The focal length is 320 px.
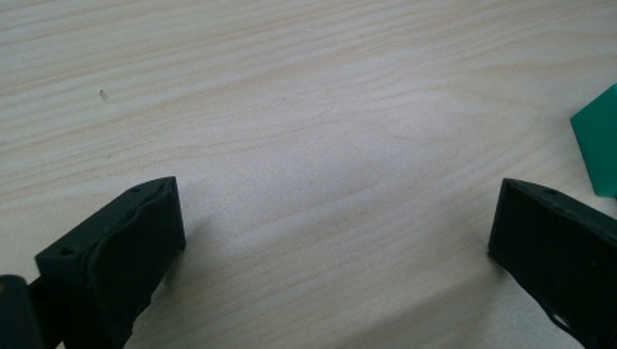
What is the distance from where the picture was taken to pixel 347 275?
0.092 m

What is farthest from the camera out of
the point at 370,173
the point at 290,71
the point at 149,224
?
the point at 290,71

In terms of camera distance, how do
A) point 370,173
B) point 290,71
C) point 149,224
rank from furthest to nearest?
point 290,71 > point 370,173 > point 149,224

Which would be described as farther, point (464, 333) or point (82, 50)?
point (82, 50)

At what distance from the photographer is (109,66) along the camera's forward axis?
129 mm

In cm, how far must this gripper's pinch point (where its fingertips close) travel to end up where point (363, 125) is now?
2.7

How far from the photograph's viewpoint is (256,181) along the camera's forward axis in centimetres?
10.6

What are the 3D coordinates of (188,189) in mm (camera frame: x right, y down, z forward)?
(-40, 5, 105)

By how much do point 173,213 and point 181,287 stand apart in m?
0.025

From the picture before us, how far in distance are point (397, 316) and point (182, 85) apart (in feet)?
0.367

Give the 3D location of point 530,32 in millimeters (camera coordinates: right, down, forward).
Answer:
(97, -62, 136)

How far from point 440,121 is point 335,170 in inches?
1.74

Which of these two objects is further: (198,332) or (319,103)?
(319,103)

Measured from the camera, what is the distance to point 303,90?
0.123m

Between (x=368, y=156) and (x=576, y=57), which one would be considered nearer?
(x=368, y=156)

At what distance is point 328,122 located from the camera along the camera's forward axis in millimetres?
116

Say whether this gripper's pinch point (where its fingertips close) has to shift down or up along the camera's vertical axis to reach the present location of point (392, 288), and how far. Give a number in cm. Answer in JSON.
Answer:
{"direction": "down", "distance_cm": 2.5}

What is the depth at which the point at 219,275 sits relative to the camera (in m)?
0.092

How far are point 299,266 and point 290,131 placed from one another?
0.048 meters

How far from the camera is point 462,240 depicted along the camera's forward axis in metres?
0.096

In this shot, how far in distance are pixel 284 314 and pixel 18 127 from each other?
11.9 cm

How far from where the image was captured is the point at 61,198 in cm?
10.3

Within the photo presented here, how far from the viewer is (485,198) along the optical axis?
102 mm

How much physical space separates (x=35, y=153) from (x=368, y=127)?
0.391 ft

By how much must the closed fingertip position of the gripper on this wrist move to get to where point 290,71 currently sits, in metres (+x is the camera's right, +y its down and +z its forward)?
(-0.017, -0.049, 0.014)

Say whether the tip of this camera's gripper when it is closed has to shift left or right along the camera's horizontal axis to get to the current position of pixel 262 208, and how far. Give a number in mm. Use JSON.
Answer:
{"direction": "left", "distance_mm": 24}

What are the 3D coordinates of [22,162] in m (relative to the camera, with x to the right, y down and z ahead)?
(-0.100, -0.004, 0.110)
